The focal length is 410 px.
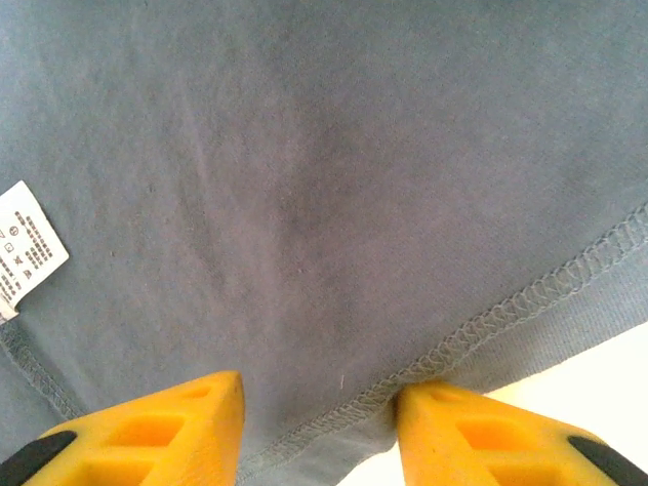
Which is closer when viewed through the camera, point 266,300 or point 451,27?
point 451,27

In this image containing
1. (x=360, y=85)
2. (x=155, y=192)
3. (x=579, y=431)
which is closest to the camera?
(x=579, y=431)

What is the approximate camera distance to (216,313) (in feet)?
0.371

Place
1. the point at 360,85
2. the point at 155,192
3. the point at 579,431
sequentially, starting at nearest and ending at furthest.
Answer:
the point at 579,431 < the point at 360,85 < the point at 155,192

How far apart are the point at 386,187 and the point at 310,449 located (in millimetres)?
73

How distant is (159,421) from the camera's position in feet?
0.235

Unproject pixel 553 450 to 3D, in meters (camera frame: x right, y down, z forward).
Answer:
(0.035, 0.032, 0.061)

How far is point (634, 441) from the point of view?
0.280 ft

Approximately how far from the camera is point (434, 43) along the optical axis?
0.267 feet

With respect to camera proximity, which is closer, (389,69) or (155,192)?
(389,69)

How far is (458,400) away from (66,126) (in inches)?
4.98

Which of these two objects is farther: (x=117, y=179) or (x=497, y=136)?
(x=117, y=179)

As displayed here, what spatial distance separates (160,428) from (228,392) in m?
0.014

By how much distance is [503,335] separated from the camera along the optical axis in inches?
3.36

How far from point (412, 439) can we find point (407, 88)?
0.072 metres

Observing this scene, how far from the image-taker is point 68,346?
0.137 meters

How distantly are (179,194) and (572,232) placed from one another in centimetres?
9.3

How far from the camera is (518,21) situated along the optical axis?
7.6cm

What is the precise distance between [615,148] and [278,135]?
69 mm

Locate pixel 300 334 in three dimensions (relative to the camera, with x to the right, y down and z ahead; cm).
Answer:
(-0.6, 2.4, 10.5)

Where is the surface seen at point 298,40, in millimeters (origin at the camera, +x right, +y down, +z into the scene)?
(-6, -45, 90)

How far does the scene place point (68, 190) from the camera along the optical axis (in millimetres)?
121

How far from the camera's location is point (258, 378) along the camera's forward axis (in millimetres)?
112
